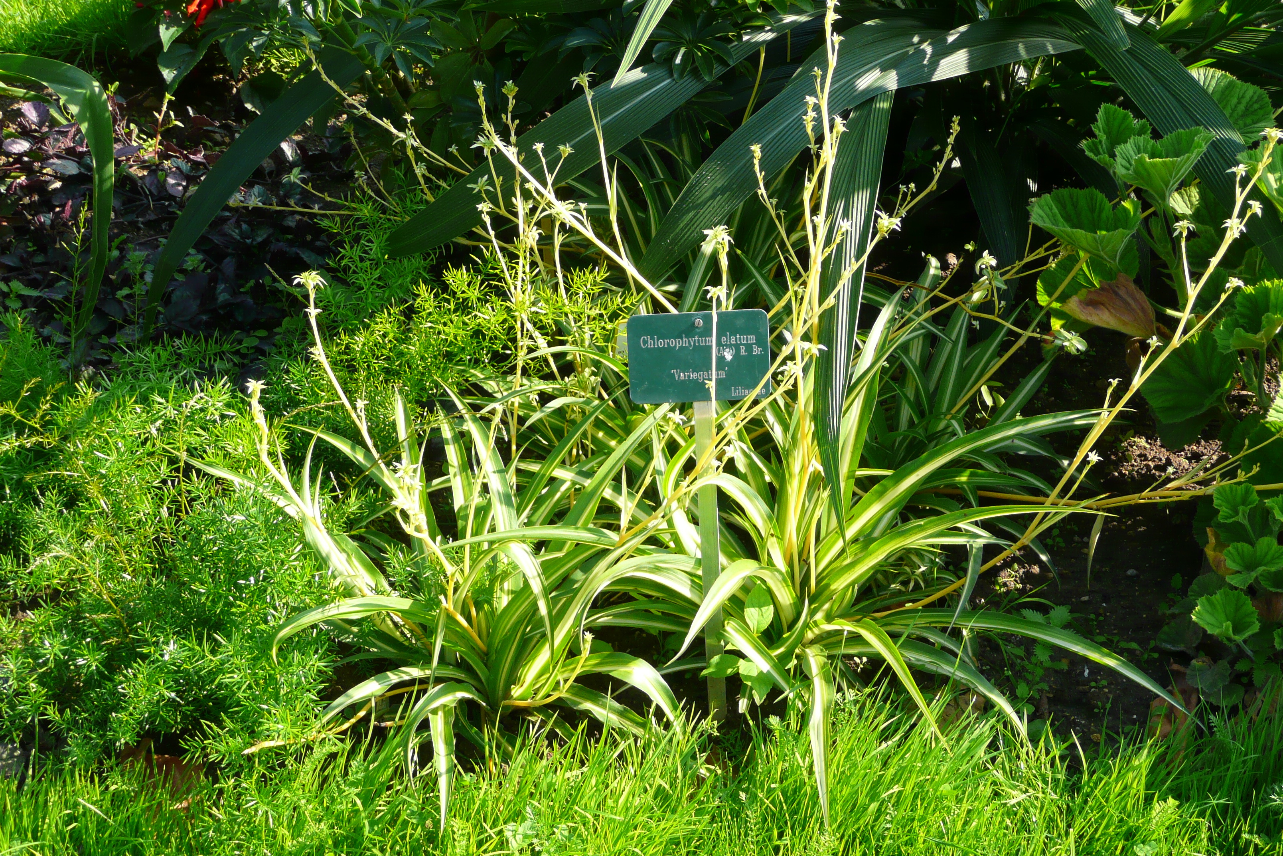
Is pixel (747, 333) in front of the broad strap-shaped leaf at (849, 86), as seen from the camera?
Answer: Yes.
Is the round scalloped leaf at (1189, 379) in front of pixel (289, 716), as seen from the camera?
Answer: No.
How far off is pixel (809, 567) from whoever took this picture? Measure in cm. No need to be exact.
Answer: 123
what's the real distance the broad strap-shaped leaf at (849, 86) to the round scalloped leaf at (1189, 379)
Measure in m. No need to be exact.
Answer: 0.45
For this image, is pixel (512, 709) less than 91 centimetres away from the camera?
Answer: No.
